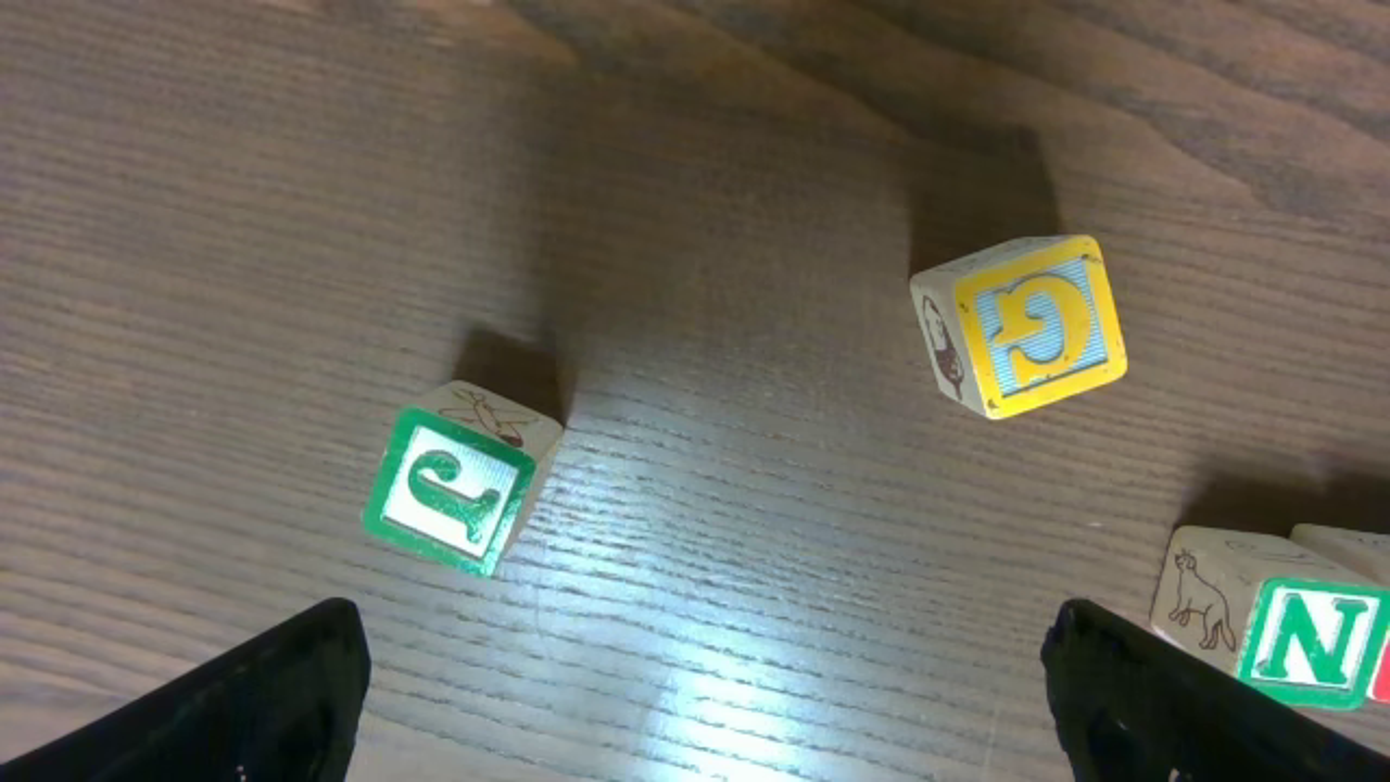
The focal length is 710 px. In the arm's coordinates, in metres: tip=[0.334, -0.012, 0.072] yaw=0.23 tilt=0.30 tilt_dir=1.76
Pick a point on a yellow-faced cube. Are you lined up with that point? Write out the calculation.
Yellow-faced cube: at (1015, 303)
Where the gripper would land: (692, 477)
Offset right in the picture ≈ 0.063 m
Offset up in the picture ≈ 0.045 m
Picture right, in the arm's axes = (cos(yaw), sin(yaw)) = (cos(0.23), sin(0.23)) = (0.974, 0.228)
Picture up, in the arm's axes = (-sin(yaw), cos(yaw)) = (-0.228, 0.974)
Move = offset right * picture right + offset up * picture up = 0.063 * (0.974, 0.228) + 0.045 * (-0.228, 0.974) = (0.051, 0.058) m
Goal = tip + move = (0.334, -0.012) + (0.051, 0.058) = (0.385, 0.046) m
Distance to move = sqrt(0.051^2 + 0.058^2) = 0.077 m
Lined up (within 0.02 m)? 0.077 >= 0.02, so no
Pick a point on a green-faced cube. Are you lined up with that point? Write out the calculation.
Green-faced cube: at (470, 452)
Where the gripper would land: (692, 477)
Offset right in the picture ≈ -0.045 m
Offset up in the picture ≈ 0.013 m
Picture right, in the arm's axes = (cos(yaw), sin(yaw)) = (cos(0.23), sin(0.23)) = (0.974, 0.228)
Picture up, in the arm's axes = (-sin(yaw), cos(yaw)) = (-0.228, 0.974)
Move = offset right * picture right + offset up * picture up = -0.045 * (0.974, 0.228) + 0.013 * (-0.228, 0.974) = (-0.047, 0.002) m
Goal = tip + move = (0.334, -0.012) + (-0.047, 0.002) = (0.287, -0.010) m
Distance to move = sqrt((-0.047)^2 + 0.002^2) = 0.047 m
Lined up (within 0.02 m)? 0.047 >= 0.02, so no
